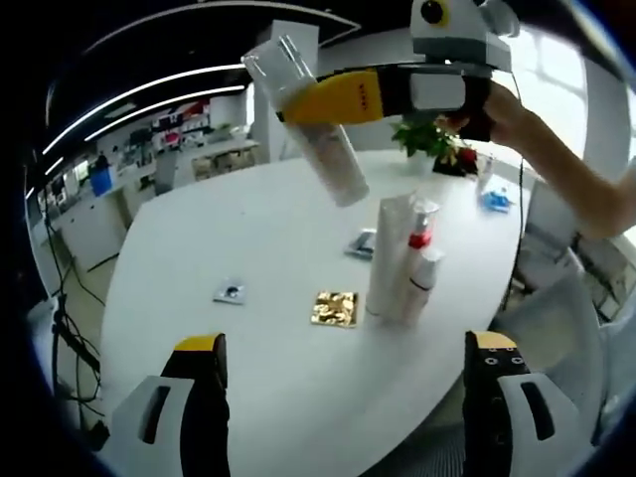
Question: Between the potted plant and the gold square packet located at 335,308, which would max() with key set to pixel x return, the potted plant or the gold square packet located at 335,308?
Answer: the potted plant

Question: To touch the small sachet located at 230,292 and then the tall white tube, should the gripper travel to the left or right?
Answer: right

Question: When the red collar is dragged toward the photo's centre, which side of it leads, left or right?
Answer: left

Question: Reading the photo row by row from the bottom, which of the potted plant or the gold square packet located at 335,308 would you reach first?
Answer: the gold square packet

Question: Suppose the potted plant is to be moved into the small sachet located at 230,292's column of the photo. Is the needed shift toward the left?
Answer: yes

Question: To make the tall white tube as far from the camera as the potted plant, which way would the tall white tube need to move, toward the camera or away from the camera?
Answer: away from the camera

